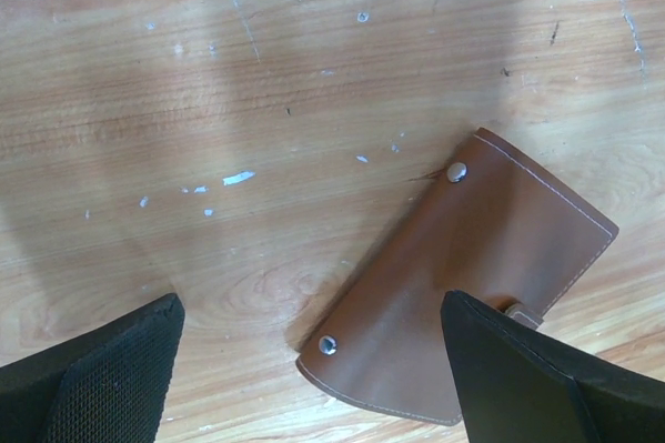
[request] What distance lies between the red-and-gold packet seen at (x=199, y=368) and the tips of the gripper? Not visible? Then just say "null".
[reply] null
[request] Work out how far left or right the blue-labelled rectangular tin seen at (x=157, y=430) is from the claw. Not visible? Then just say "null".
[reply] null
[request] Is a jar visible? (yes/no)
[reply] no
